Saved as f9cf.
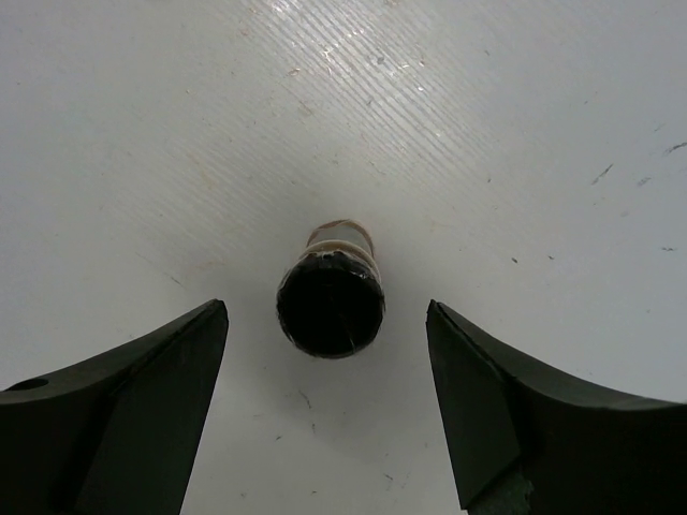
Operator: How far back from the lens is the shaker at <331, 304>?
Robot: ~0.152 m
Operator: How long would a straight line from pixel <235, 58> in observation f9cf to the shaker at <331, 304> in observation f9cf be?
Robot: ~0.160 m
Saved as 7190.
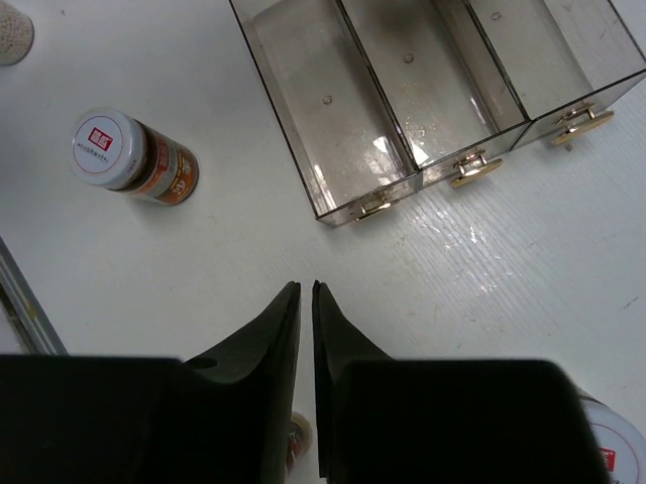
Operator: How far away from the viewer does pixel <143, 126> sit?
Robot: ~0.311 m
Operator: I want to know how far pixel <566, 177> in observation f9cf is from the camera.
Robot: ~0.242 m
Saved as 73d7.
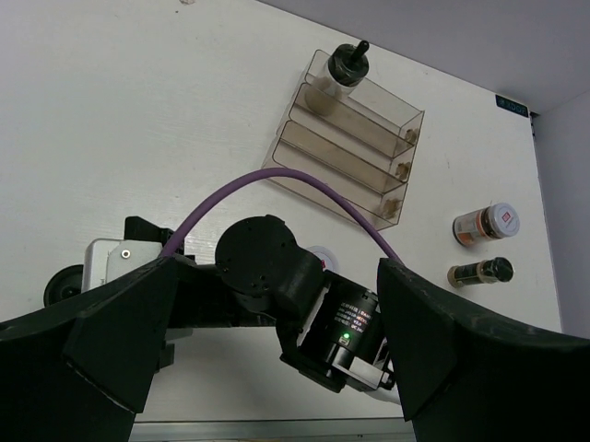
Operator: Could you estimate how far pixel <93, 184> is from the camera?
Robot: ~0.487 m
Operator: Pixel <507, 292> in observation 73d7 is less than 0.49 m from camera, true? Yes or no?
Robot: No
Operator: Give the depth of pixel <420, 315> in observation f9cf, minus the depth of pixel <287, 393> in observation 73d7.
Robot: -0.247 m
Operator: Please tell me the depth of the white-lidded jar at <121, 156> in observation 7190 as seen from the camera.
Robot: ~0.292 m
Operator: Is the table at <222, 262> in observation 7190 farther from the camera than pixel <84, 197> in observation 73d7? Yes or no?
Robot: No
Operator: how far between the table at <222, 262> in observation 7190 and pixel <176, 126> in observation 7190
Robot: ~0.146 m
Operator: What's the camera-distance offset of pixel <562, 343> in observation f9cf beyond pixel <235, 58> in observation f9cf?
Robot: ~0.038 m
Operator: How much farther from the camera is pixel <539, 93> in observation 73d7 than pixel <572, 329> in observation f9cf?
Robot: 0.584 m
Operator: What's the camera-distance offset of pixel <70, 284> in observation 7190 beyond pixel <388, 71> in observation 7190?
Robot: ~0.059 m
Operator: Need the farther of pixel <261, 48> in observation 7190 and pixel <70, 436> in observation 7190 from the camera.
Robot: Pixel <261, 48> in observation 7190
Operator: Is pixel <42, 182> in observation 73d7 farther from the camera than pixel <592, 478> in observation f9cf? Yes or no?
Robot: Yes
